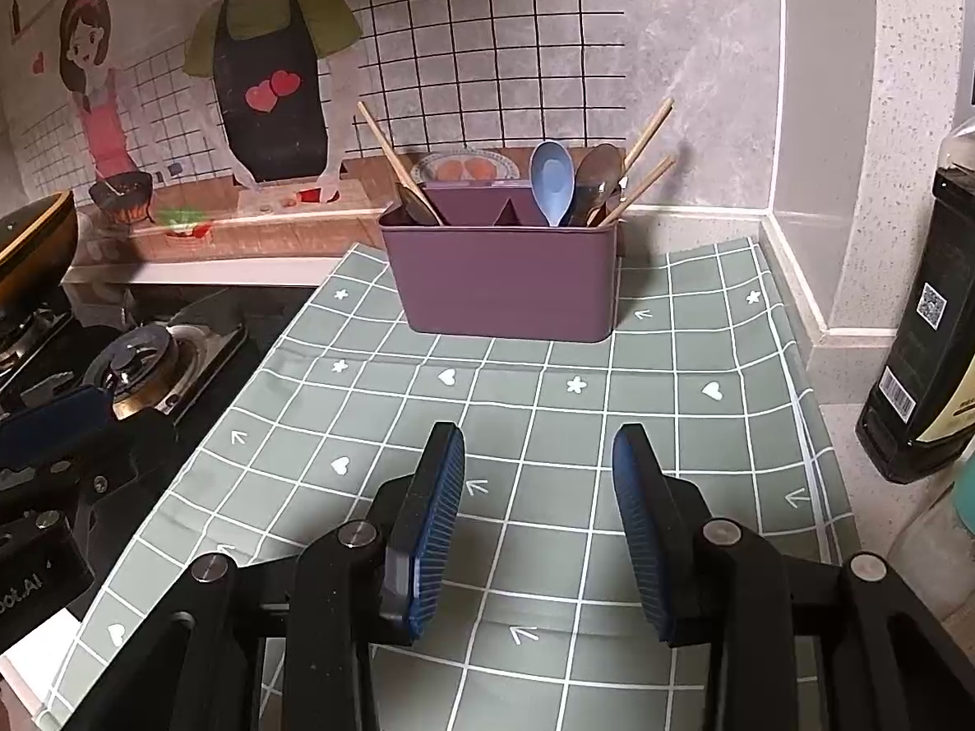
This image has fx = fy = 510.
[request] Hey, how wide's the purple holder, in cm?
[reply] About 18.2 centimetres across.
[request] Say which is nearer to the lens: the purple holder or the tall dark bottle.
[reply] the tall dark bottle
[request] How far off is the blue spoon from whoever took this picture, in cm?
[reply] 37.4 centimetres, roughly.
